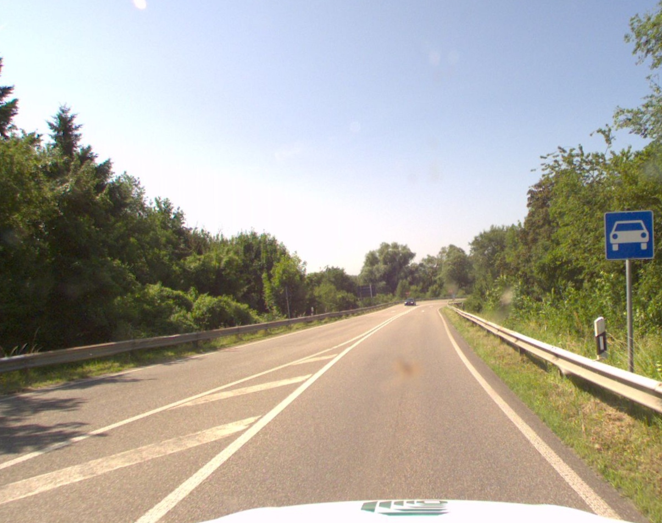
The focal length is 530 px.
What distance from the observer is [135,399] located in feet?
30.8

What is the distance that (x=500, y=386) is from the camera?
9064 millimetres

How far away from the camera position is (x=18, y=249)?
1804 centimetres

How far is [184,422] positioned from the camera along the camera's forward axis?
7151mm

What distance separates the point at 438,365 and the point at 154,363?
8182 millimetres

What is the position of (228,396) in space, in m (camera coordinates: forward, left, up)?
(9.07, 1.66, -2.25)

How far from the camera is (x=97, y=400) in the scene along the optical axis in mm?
9330

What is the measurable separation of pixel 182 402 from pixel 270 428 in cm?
259

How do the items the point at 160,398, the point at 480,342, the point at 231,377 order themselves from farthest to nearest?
1. the point at 480,342
2. the point at 231,377
3. the point at 160,398

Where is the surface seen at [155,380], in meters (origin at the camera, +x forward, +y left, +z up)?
(11.69, 3.62, -2.52)

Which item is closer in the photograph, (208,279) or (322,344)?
(322,344)

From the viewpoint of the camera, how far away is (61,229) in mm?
20624

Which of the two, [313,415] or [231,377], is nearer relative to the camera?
[313,415]

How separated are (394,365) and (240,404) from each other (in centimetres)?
520

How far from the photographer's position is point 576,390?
7.69m

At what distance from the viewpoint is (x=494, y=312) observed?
3953 centimetres

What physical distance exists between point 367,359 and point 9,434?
880cm

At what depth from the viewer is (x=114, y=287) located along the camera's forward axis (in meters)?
22.2

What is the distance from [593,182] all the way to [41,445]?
27749mm

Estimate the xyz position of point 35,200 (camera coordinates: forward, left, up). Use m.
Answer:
(19.26, 9.58, 1.91)

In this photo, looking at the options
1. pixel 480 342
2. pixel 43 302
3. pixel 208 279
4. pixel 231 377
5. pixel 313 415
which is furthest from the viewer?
pixel 208 279

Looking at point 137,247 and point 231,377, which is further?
point 137,247

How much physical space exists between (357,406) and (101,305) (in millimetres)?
16953
